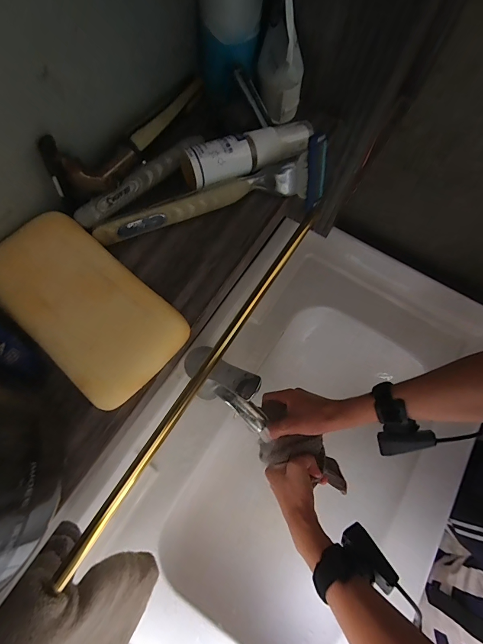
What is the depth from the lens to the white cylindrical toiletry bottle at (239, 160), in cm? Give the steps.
Edges: (182, 171), (313, 132)
Actual span across the line of sight ≈ 7.6 cm
Apparent span = √((313 - 182)² + (171 - 132)²) = 137 px
Focal length ≈ 330 px
Depth = focal length · actual span / apparent span = 330 · 7.6 / 137 = 18.3 cm
